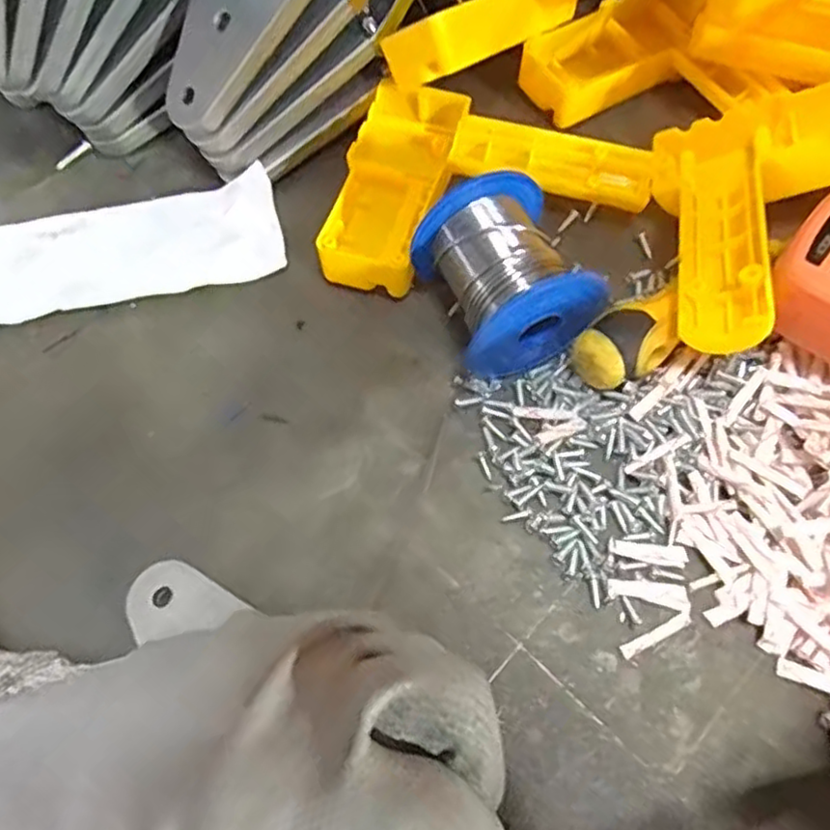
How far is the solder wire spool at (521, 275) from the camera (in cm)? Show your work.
Edges: (445, 193), (558, 355)
True size ≈ 8.5 cm
Size in the image = sqrt((558 - 445)^2 + (355 - 193)^2) = 198 px
Focal length ≈ 680 px
Depth = focal length * true size / size in the image = 680 * 8.5 / 198 = 29.2 cm
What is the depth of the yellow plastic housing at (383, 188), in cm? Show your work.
Edges: (427, 87), (354, 289)
True size ≈ 10.7 cm
Size in the image = sqrt((427 - 354)^2 + (289 - 87)^2) = 215 px
Depth = focal length * true size / size in the image = 680 * 10.7 / 215 = 33.8 cm
